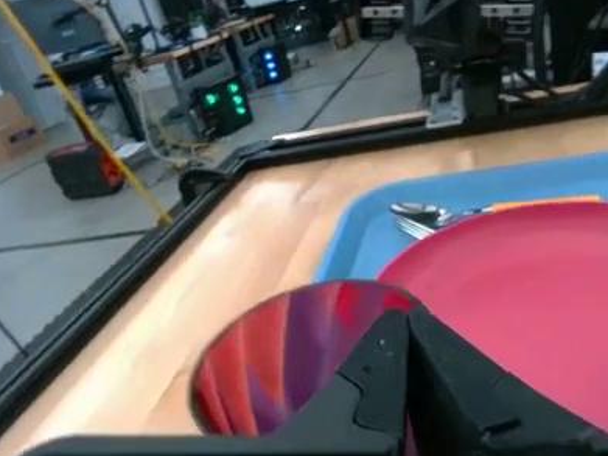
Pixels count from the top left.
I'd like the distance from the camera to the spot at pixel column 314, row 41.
608.1 centimeters

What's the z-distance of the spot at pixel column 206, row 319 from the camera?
44.9 centimeters

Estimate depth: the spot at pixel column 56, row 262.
321.1 centimeters

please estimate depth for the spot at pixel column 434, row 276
37.5 centimeters

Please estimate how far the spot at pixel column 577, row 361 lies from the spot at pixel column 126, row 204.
389.0 centimeters

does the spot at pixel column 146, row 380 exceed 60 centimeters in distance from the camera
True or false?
False

